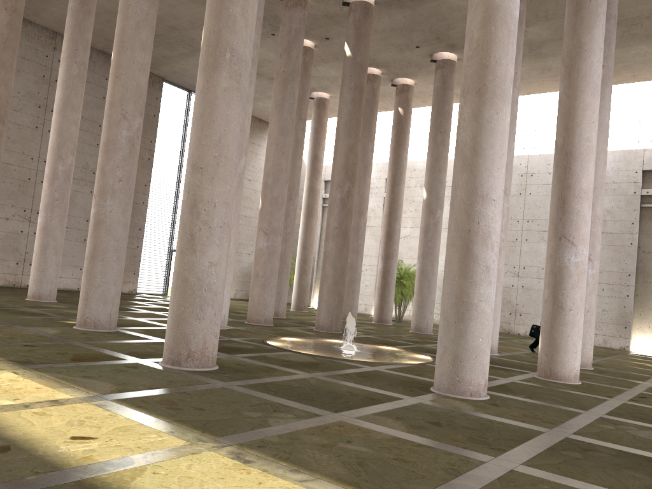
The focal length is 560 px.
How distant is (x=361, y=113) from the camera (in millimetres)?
17483

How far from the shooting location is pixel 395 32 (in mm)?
19972

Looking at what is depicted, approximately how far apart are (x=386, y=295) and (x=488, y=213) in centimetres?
1537

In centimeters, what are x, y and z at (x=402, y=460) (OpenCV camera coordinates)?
(66, 188, 493)

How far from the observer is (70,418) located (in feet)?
16.9

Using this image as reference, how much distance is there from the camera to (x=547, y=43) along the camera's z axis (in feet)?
64.2

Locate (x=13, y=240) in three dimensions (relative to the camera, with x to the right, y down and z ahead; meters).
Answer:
(-12.26, -0.14, 22.13)

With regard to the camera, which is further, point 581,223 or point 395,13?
point 395,13

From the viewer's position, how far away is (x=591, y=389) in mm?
10539

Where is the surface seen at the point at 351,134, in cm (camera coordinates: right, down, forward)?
(79, -338, 1728)

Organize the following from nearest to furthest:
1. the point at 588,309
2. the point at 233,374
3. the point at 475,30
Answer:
the point at 233,374
the point at 475,30
the point at 588,309

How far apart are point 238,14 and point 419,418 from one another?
20.9ft

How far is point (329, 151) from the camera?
32841mm

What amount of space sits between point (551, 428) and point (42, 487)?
18.5 ft

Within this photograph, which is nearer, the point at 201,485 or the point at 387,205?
the point at 201,485

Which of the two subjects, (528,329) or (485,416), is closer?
(485,416)

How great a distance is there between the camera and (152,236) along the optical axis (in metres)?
27.6

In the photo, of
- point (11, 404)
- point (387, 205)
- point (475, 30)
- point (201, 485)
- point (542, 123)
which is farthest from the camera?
point (542, 123)

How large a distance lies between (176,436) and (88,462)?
0.95 metres

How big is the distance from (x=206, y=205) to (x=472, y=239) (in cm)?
399

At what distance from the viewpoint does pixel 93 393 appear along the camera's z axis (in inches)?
244

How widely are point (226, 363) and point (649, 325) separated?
1957cm

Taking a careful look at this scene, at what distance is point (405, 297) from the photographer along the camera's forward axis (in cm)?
2625
